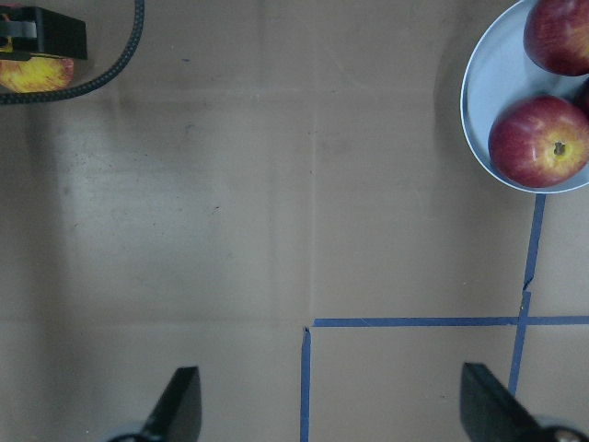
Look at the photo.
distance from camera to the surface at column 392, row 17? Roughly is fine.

About 38 centimeters.

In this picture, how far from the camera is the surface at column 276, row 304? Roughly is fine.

That's 45 centimeters.

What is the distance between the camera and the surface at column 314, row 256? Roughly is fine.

The depth is 44 centimeters.

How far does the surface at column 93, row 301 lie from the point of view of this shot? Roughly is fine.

Somewhere near 44 centimeters.

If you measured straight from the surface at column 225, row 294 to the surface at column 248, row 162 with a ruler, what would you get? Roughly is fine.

It comes to 14 centimeters.

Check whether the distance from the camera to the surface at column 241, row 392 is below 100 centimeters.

yes

